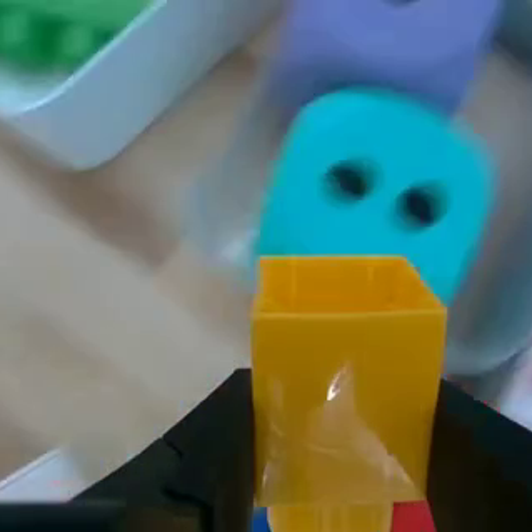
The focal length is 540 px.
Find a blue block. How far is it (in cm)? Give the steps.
Location: (381, 190)
Edge pixels: (280, 161), (486, 216)
Size in pixels = √((486 - 280)² + (216 - 161)²) = 213 px
True size ≈ 8.0 cm
Distance = focal length × true size / size in pixels = 540 × 8.0 / 213 = 20.3 cm
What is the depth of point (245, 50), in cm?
29.8
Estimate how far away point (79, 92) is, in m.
0.215
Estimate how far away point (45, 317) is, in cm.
27.0
